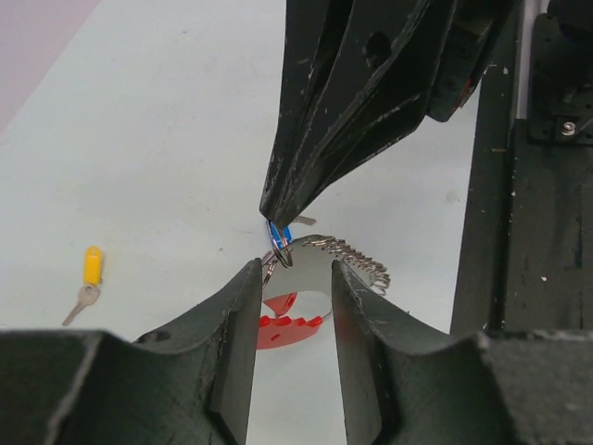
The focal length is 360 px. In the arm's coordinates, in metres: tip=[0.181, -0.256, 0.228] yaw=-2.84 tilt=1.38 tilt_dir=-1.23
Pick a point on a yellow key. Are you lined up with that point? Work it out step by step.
Yellow key: at (94, 257)
Spot straight below the gripper: (347, 351)
Error right in the picture ≈ -0.284 m
Error up in the picture ≈ 0.113 m
Picture right, in the arm's axes = (cos(yaw), sin(yaw)) = (cos(-2.84), sin(-2.84)) = (-0.955, -0.297)
Picture up, in the arm's axes = (-sin(yaw), cos(yaw)) = (0.297, -0.955)
Move = error right · picture right + error up · picture up = -0.284 · (-0.955, -0.297) + 0.113 · (0.297, -0.955) = (0.305, -0.024) m
Target = tip + move = (0.181, -0.256) + (0.305, -0.024) = (0.486, -0.280) m
Length of the move = √(0.305² + (-0.024)²) = 0.306 m
Lined up (within 0.02 m)? 0.306 ≥ 0.02, so no
